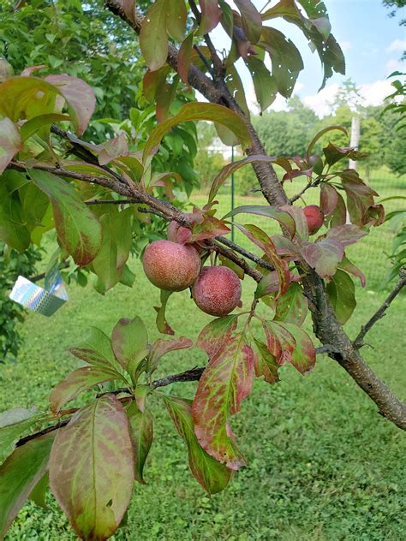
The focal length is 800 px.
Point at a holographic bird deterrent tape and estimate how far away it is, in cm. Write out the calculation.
Location: (40, 294)
Endpoints: (9, 296), (66, 291)
Size in the image = sqrt((66 - 9)^2 + (296 - 291)^2) = 57 px
Physical size ≈ 8.9 cm
Depth = focal length * physical size / size in the image = 800 * 8.9 / 57 = 124.9 cm
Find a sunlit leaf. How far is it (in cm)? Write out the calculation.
Location: (196, 453)
Endpoints: (170, 396), (219, 491)
Size in the image = sqrt((219 - 170)^2 + (491 - 396)^2) = 107 px
Physical size ≈ 7.3 cm
Depth = focal length * physical size / size in the image = 800 * 7.3 / 107 = 54.6 cm
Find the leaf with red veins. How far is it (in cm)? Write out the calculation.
Location: (223, 400)
Endpoints: (214, 456), (233, 336)
Size in the image = sqrt((233 - 214)^2 + (456 - 336)^2) = 121 px
Physical size ≈ 7.8 cm
Depth = focal length * physical size / size in the image = 800 * 7.8 / 121 = 51.6 cm
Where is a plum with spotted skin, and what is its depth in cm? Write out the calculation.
Location: (171, 264)
Endpoints: (143, 258), (199, 272)
Size in the image = sqrt((199 - 143)^2 + (272 - 258)^2) = 58 px
Physical size ≈ 3.9 cm
Depth = focal length * physical size / size in the image = 800 * 3.9 / 58 = 53.8 cm
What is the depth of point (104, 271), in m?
0.676
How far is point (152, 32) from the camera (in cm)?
64.7
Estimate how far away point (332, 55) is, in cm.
75.9
